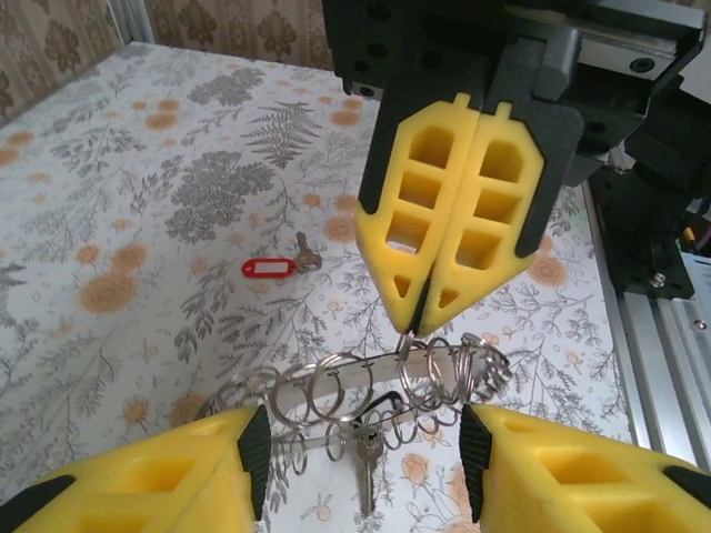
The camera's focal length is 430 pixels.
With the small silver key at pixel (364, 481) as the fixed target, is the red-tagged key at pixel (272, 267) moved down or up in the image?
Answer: down
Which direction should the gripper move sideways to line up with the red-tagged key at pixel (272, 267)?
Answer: left
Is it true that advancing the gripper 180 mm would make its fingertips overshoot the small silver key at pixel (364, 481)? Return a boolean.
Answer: true
